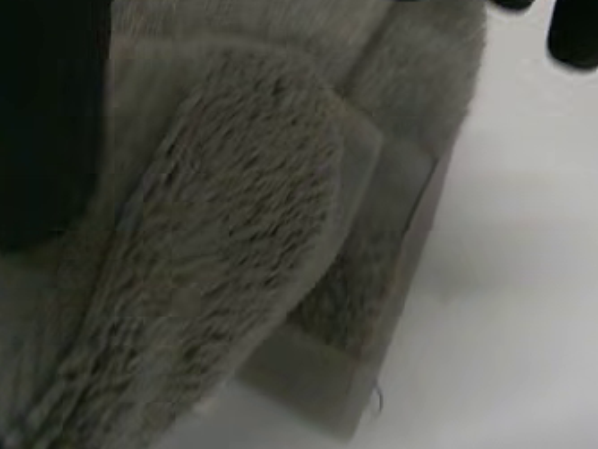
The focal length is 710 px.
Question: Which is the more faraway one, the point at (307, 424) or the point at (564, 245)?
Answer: point at (564, 245)

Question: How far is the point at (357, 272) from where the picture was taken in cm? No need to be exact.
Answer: 21

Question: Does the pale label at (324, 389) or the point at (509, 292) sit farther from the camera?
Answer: point at (509, 292)

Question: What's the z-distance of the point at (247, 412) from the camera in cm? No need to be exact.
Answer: 19

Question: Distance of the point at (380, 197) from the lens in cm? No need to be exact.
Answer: 23

